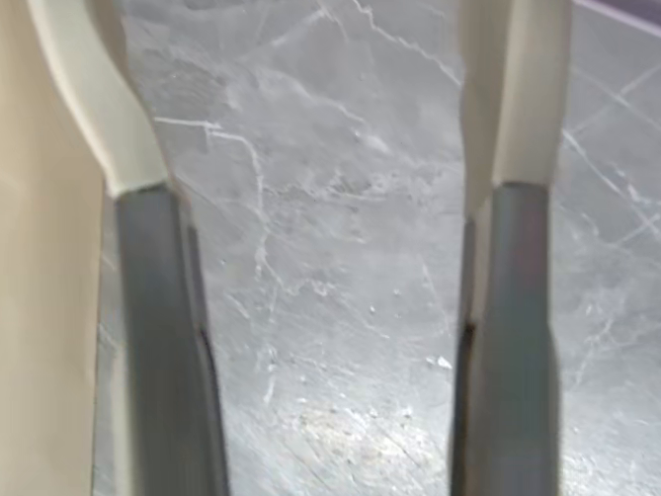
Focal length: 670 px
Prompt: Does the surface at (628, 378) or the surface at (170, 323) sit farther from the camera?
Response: the surface at (628, 378)

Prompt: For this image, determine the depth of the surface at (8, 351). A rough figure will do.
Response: approximately 31 centimeters

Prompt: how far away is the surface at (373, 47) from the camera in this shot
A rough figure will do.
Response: approximately 28 centimeters

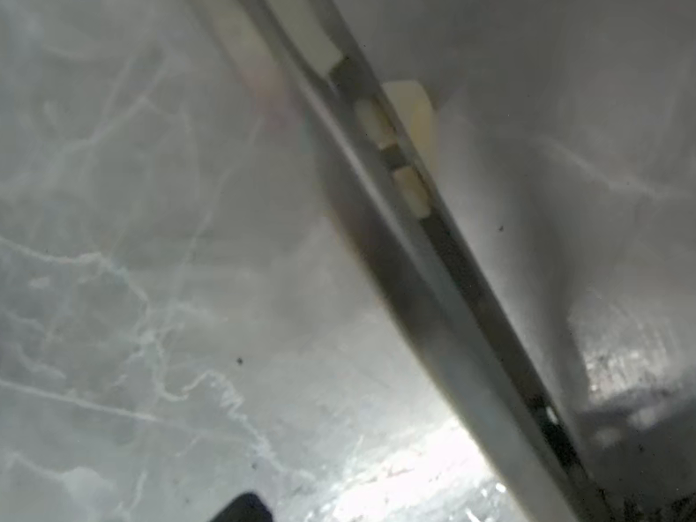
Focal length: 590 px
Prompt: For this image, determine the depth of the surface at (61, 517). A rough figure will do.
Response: approximately 17 centimeters

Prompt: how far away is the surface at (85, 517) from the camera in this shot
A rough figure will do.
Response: approximately 16 centimeters

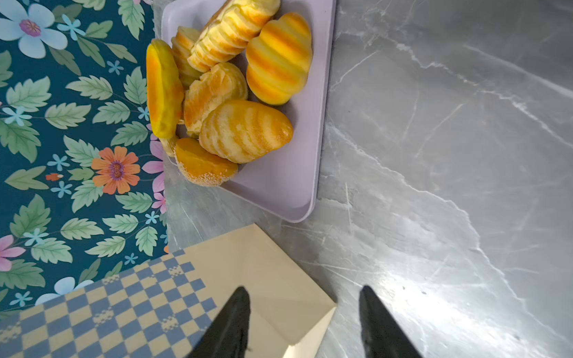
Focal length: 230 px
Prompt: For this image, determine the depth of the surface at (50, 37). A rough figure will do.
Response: approximately 45 centimeters

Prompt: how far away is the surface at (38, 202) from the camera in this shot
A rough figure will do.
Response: approximately 49 centimeters

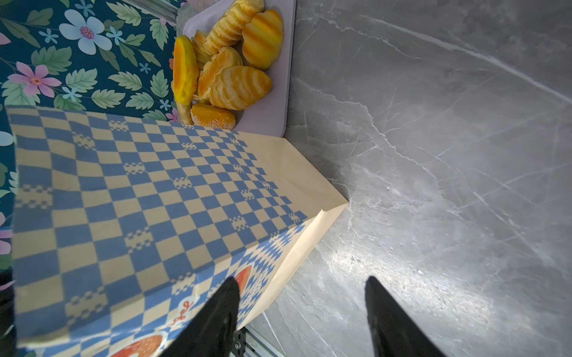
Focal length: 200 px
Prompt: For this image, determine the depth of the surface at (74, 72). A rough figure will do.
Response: approximately 49 centimeters

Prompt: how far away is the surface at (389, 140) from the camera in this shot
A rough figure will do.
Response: approximately 25 centimeters

